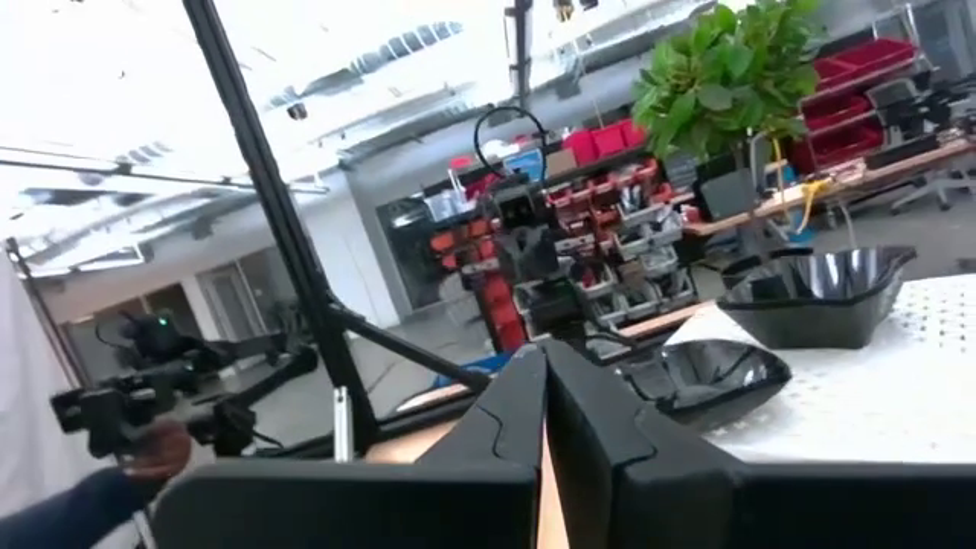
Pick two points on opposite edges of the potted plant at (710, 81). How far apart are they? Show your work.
Real size ~ 20.8 cm
Edge pixels: (639, 77), (814, 88)
Size in the image = sqrt((814 - 639)**2 + (88 - 77)**2) = 175 px
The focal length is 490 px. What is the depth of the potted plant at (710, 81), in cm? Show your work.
Depth = focal length * real size / size in the image = 490 * 20.8 / 175 = 58.2 cm
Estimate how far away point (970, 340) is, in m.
0.247
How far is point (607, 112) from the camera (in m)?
4.402
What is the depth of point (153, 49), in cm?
309.5
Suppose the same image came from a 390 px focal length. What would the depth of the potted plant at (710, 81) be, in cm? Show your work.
Depth = focal length * real size / size in the image = 390 * 20.8 / 175 = 46.4 cm
